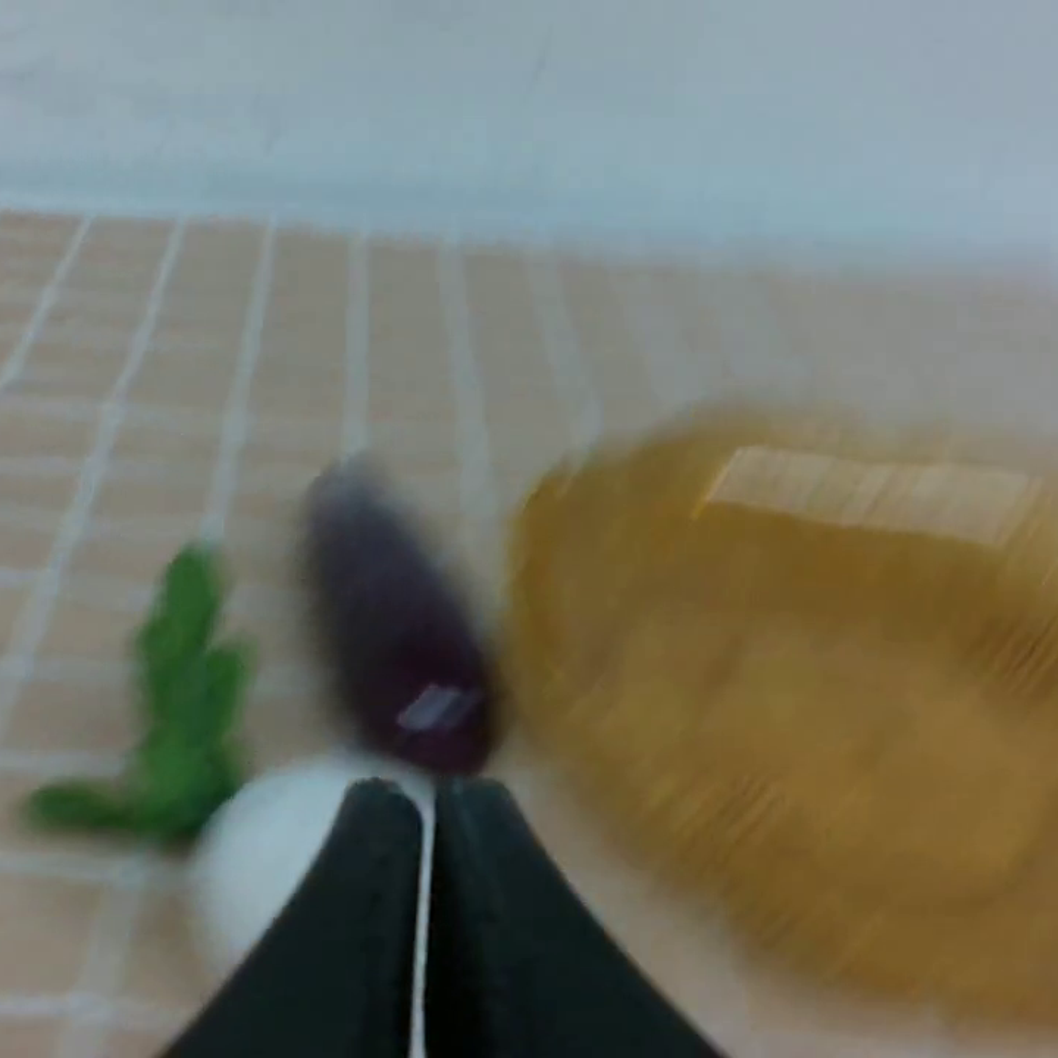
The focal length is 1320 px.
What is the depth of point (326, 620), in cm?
38.4
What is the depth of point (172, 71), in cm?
68.5
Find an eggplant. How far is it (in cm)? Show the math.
Position in the image: (396, 634)
Opposite edges: (324, 654), (458, 594)
Span in the image = sqrt((458 - 324)^2 + (654 - 594)^2) = 147 px
True span: about 4.2 cm
Distance from the camera = focal length * true span / span in the image = 1320 * 4.2 / 147 = 37.7 cm
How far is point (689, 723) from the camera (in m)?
0.384
